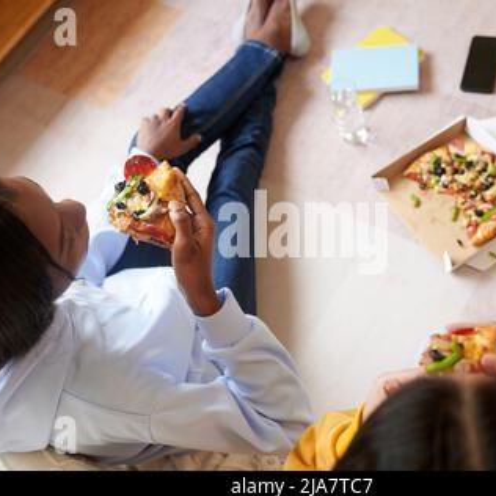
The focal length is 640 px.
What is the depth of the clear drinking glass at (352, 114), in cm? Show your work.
Edge pixels: (348, 83), (361, 145)
Physical size ≈ 15.9 cm
Size in pixels = √((361 − 348)² + (145 − 83)²) = 63 px
Depth = focal length × physical size / size in pixels = 640 × 15.9 / 63 = 161.5 cm
